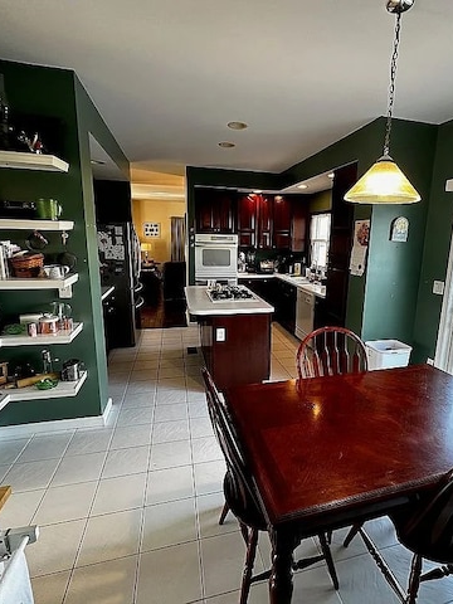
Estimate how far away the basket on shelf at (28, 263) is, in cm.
217.0
